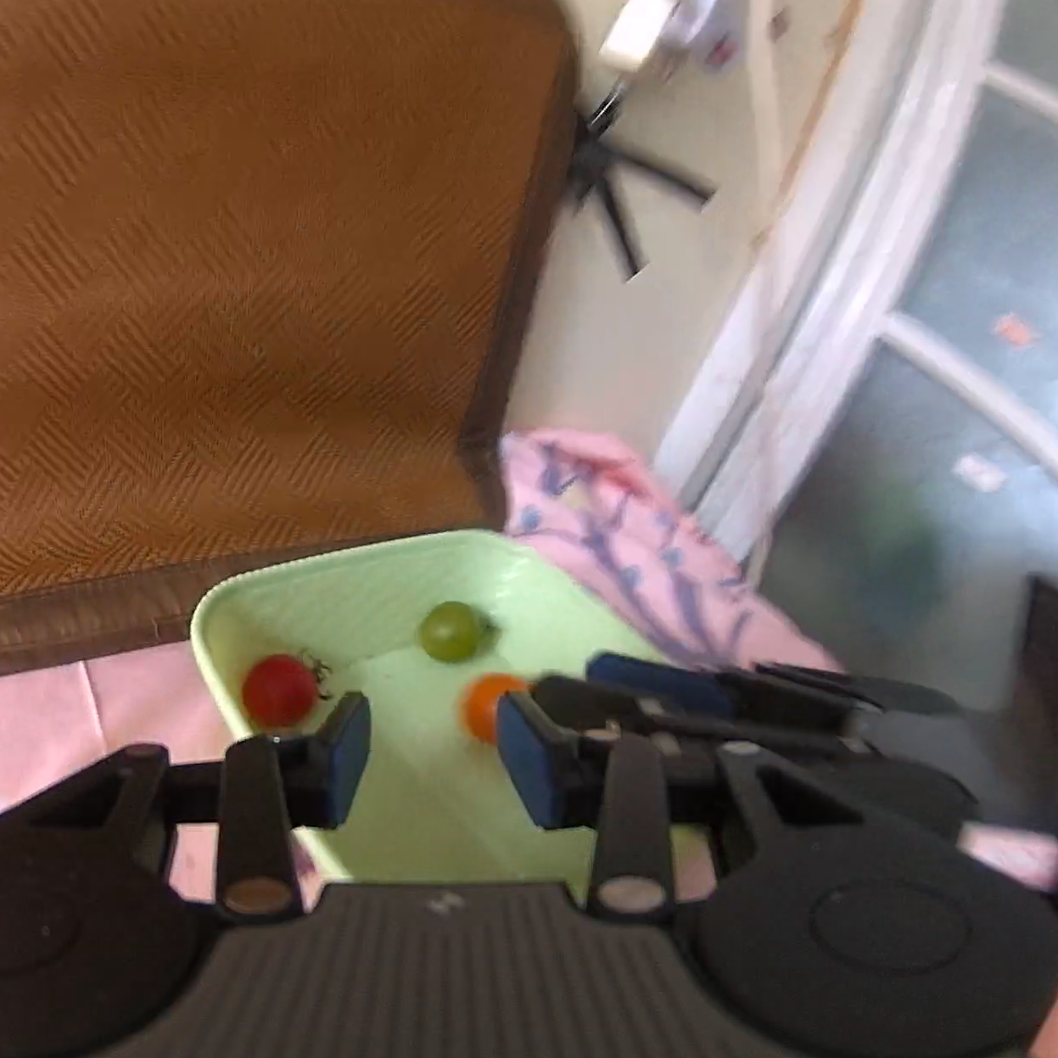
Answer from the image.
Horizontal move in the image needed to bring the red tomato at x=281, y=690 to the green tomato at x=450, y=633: right.
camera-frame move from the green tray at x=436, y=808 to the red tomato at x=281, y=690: 5.7 centimeters to the left, 4.8 centimeters up and 0.7 centimeters back
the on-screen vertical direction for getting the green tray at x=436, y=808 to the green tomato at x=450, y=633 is up
